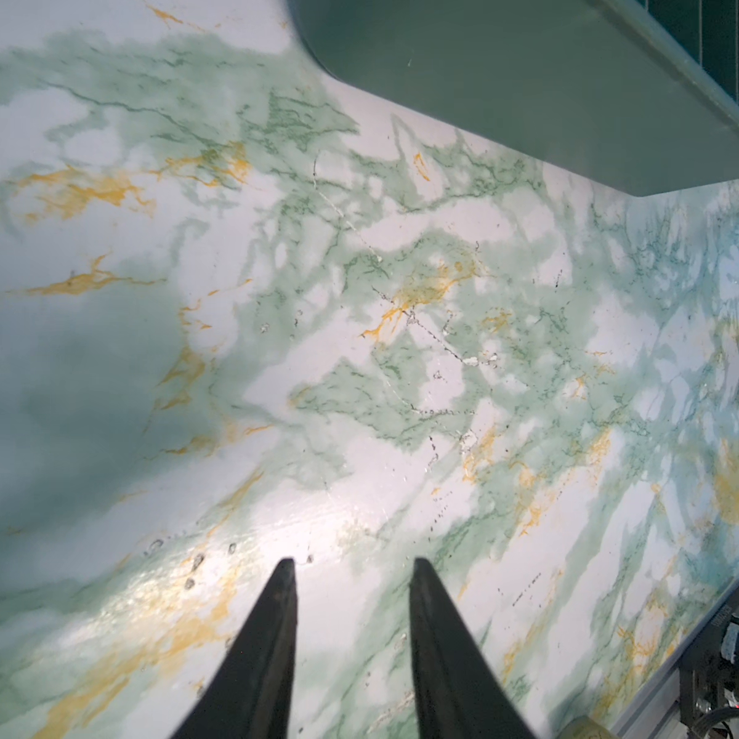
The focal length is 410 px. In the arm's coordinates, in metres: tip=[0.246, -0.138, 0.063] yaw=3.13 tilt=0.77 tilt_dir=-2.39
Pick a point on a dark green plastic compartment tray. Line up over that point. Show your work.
Dark green plastic compartment tray: pixel (648, 93)
Where the gripper would land: (253, 512)
Error right in the image ≈ 0.118 m
Error up in the image ≈ 0.137 m
Image right, in the arm's axes = (cos(yaw), sin(yaw)) = (cos(3.13), sin(3.13)) = (-1.000, 0.012)
Image up, in the arm's axes = (-sin(yaw), cos(yaw)) = (-0.012, -1.000)
Move = error right · image right + error up · image up = 0.118 · (-1.000, 0.012) + 0.137 · (-0.012, -1.000) = (-0.120, -0.136) m
New position = tip + move = (0.246, -0.138) + (-0.120, -0.136) = (0.126, -0.274) m
Length of the move = √((-0.120)² + (-0.136)²) = 0.181 m
Lined up already (within 0.02 m)? 0.181 ≥ 0.02, so no
